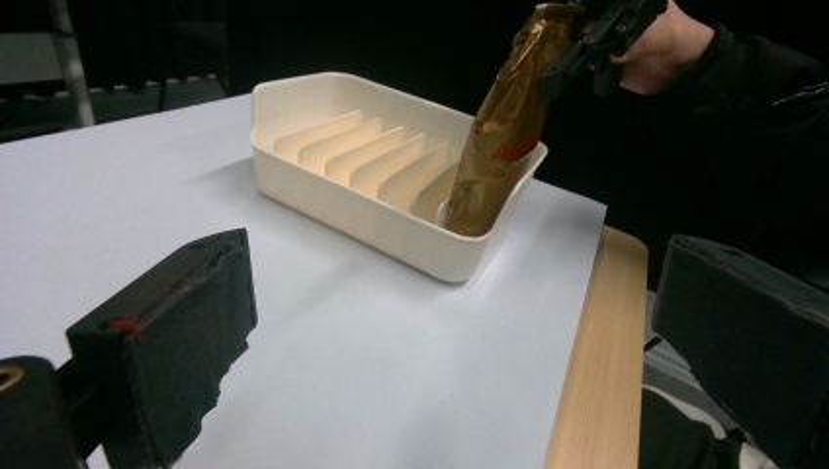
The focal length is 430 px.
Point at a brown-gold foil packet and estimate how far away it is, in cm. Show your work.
Location: (505, 131)
Edge pixels: (481, 107), (541, 127)
Size in pixels = sqrt((541 - 481)**2 + (127 - 107)**2) = 63 px
Real size ~ 4.5 cm
Distance = focal length * real size / size in pixels = 430 * 4.5 / 63 = 30.7 cm
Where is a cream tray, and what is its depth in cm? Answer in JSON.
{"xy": [384, 196], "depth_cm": 32.6}
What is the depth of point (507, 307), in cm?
32.4
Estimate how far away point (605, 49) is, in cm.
29.0
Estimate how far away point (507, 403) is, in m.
0.251
